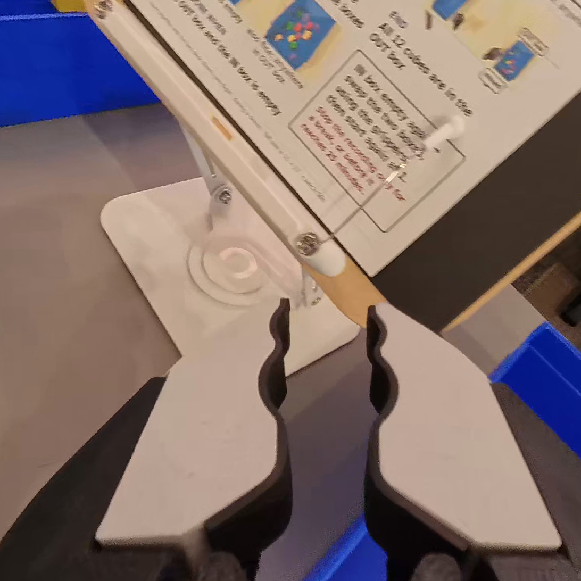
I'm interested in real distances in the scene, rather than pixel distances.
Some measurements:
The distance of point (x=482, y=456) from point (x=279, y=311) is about 2.6 inches.
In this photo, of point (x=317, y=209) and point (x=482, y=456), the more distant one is point (x=317, y=209).
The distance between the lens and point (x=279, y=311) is 4.7 inches.
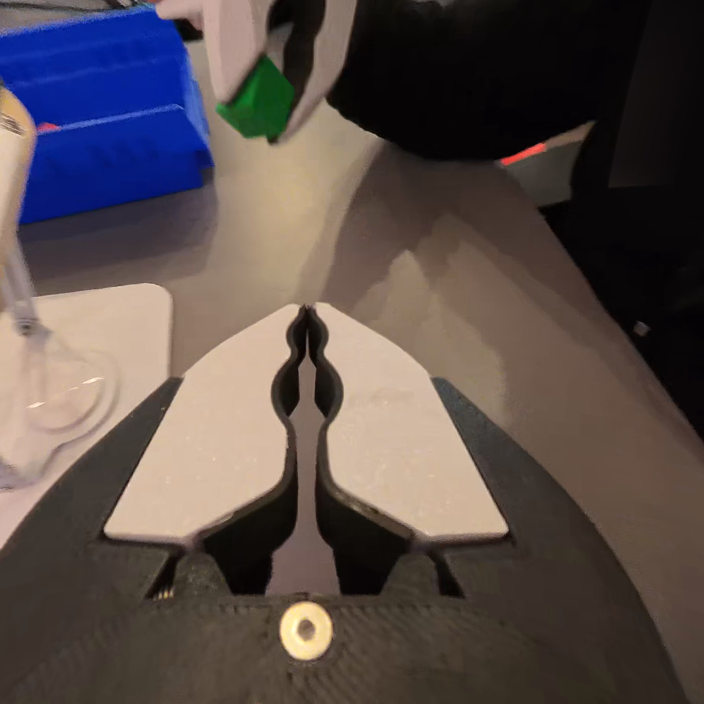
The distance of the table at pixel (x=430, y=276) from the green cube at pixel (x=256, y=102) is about 11.1 inches.
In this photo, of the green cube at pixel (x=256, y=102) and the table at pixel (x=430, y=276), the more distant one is the table.
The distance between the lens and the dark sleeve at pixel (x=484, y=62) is 15.5 inches.
